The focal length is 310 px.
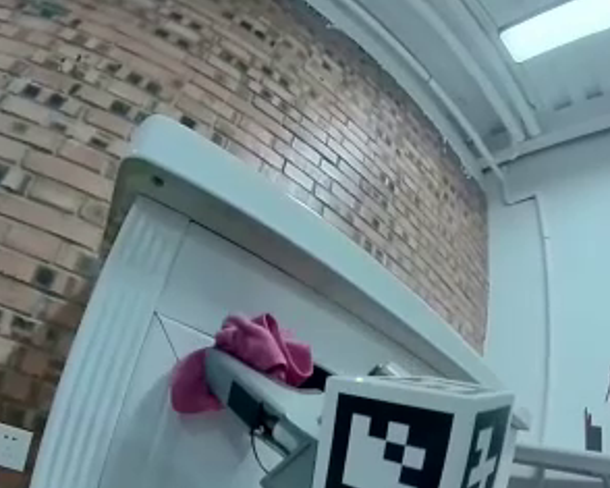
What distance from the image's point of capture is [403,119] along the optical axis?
1.75m

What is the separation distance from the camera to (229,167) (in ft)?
0.87

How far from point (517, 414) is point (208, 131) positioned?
1076 millimetres

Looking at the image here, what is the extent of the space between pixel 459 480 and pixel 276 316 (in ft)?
0.74

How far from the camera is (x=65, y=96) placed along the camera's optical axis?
69.4 centimetres

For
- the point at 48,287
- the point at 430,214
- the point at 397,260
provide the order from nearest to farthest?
the point at 48,287, the point at 397,260, the point at 430,214

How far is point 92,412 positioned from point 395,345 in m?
0.37

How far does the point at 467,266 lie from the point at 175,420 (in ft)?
6.13

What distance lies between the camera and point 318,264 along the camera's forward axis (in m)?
0.30

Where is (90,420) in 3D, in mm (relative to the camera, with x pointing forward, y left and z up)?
(164, 154, -118)

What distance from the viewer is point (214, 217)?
0.27 metres

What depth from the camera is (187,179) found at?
238 millimetres

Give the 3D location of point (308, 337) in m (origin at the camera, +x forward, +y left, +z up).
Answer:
(0.319, -0.005, -0.095)

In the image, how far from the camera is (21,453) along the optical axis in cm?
35.4

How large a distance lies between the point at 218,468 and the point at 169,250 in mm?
199

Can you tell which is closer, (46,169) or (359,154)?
(46,169)

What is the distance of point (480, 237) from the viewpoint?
2019mm

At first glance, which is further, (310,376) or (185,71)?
(185,71)

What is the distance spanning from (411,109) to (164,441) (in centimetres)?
206.2

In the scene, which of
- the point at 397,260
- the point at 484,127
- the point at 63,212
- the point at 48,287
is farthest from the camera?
the point at 484,127

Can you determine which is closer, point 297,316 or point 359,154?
point 297,316

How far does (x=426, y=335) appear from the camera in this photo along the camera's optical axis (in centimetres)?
38.8

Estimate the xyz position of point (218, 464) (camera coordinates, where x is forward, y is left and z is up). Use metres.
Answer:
(0.218, 0.070, -0.188)
